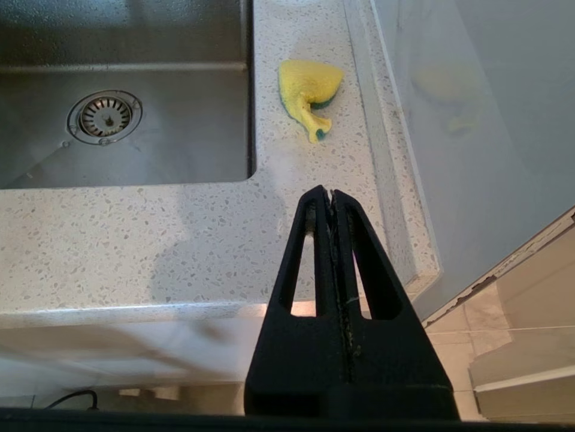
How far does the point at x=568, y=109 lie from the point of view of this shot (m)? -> 0.142 m
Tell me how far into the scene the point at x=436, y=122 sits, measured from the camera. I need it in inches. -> 10.1 in
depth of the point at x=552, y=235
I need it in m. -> 0.163 m
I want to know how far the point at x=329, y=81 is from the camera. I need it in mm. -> 359 mm
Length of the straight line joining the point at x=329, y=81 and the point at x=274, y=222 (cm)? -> 14.8 cm
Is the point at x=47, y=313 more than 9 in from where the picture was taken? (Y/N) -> Y
